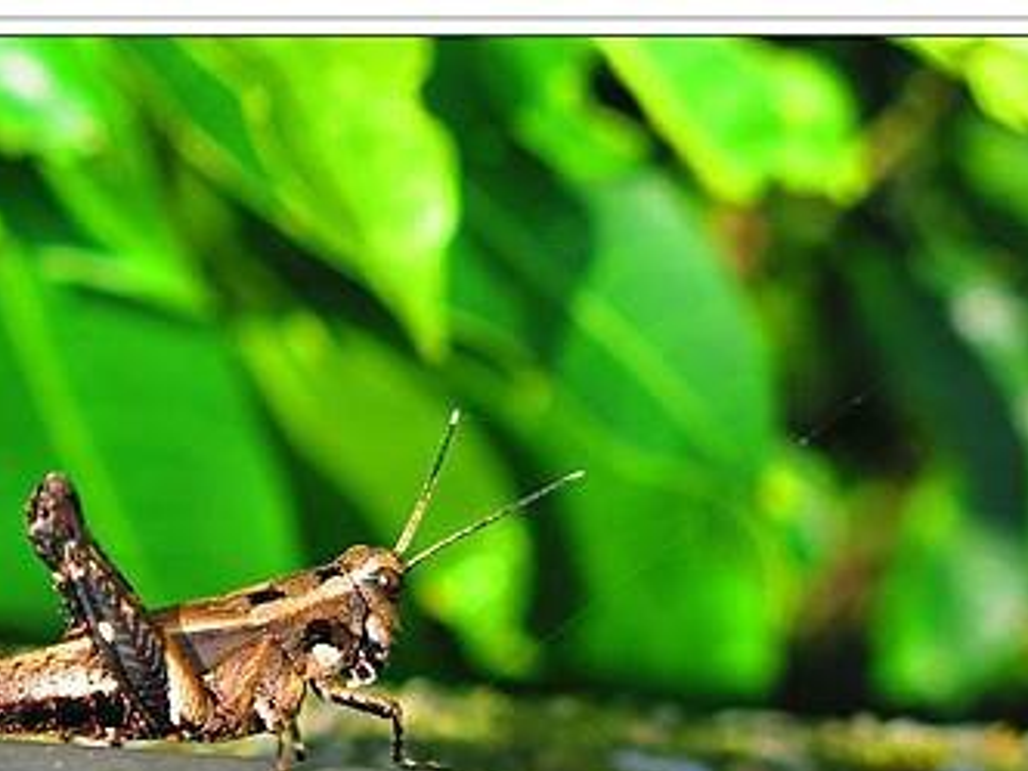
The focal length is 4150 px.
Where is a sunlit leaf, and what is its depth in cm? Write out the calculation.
Pixel: (645, 428)
Edges: (583, 193), (719, 688)
Apparent span = √((719 - 583)² + (688 - 193)²) = 513 px
Physical span ≈ 3.9 cm
Depth = focal length · physical span / apparent span = 4150 · 3.9 / 513 = 31.5 cm
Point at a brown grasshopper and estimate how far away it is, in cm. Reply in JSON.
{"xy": [190, 642], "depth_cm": 22.1}
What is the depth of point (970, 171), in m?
0.353
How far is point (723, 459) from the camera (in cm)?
31.2
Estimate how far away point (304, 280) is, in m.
0.311
